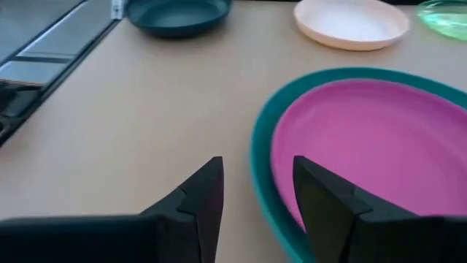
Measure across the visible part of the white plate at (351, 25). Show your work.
True span ≈ 18.4 cm
Edges: (298, 25), (409, 25)
Span in the image = 409 - 298 = 111 px
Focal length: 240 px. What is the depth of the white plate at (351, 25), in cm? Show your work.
Depth = focal length · true span / span in the image = 240 · 18.4 / 111 = 39.8 cm
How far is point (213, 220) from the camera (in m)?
0.081
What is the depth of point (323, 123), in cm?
24.9
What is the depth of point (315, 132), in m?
0.243
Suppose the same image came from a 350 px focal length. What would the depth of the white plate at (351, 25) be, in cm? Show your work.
Depth = focal length · true span / span in the image = 350 · 18.4 / 111 = 58.0 cm
